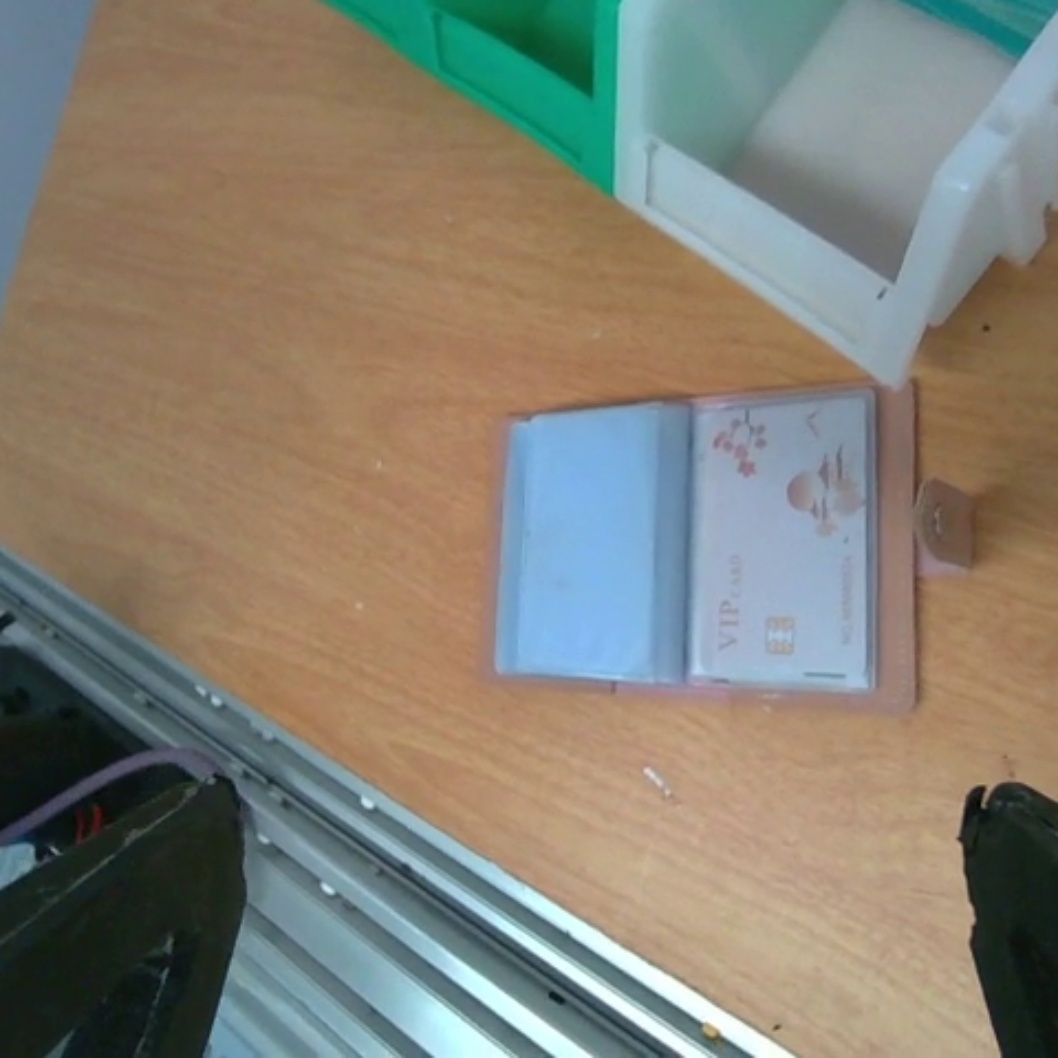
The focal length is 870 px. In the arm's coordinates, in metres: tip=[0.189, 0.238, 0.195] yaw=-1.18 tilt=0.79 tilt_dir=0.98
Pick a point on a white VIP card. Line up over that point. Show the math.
White VIP card: pixel (785, 468)
Spot straight below the gripper: (914, 734)
Offset right in the image ≈ -0.033 m
Offset up in the image ≈ 0.083 m
Image right, in the arm's axes = (cos(yaw), sin(yaw)) = (cos(-1.18), sin(-1.18)) = (0.381, -0.925)
Image up, in the arm's axes = (-sin(yaw), cos(yaw)) = (0.925, 0.381)
Move = offset right × image right + offset up × image up = -0.033 × (0.381, -0.925) + 0.083 × (0.925, 0.381) = (0.064, 0.062) m
Goal = tip + move = (0.189, 0.238) + (0.064, 0.062) = (0.253, 0.300) m
Length of the move = √(0.064² + 0.062²) = 0.089 m
Lined up before moving (within 0.02 m)? 0.089 ≥ 0.02, so no
